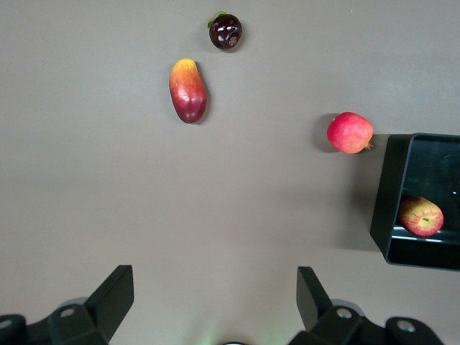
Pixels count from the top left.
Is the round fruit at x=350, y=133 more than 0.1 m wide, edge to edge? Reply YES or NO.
NO
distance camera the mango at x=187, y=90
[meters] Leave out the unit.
0.52
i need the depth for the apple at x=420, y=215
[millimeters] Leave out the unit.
513
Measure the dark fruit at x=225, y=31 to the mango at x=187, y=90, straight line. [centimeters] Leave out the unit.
13
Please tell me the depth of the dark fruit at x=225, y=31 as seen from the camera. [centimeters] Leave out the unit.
49
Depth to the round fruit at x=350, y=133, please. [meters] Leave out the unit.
0.49
